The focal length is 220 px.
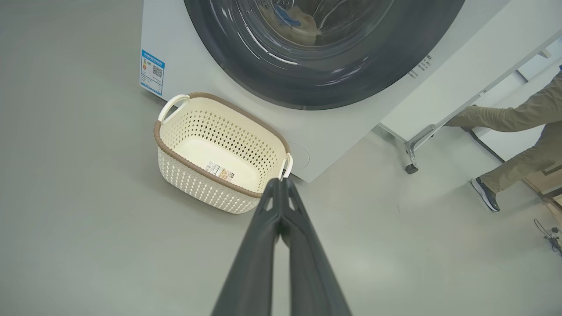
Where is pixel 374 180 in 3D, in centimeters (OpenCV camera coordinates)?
(40.7, 11.5, 92.8)

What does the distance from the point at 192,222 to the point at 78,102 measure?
405 millimetres

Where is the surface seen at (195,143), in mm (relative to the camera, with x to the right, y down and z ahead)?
(-231, -27, 575)

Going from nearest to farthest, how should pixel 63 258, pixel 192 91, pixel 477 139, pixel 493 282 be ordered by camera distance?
pixel 63 258 → pixel 192 91 → pixel 493 282 → pixel 477 139

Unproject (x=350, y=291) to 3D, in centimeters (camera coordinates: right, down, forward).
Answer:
(17.4, 34.5, 53.2)

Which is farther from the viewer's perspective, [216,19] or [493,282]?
[493,282]

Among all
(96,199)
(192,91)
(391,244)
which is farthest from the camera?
(391,244)

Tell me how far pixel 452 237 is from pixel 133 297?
1.203m

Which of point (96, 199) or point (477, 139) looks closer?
point (96, 199)

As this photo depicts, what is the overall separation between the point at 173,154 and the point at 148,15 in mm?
320

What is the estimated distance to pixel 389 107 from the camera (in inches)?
17.90

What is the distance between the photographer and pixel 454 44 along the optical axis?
35.5 centimetres

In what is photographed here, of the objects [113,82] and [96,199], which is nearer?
[96,199]

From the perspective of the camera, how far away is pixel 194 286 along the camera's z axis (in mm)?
383

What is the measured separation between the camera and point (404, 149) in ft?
4.303

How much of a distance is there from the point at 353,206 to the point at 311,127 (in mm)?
374

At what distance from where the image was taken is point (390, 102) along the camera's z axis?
1.461ft

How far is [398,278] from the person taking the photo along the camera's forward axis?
643 millimetres

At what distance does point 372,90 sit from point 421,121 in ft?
3.060

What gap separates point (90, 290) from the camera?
31.4cm

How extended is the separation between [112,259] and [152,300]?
97mm

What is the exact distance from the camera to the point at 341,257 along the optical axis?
1.919 feet

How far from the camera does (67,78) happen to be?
51.6cm
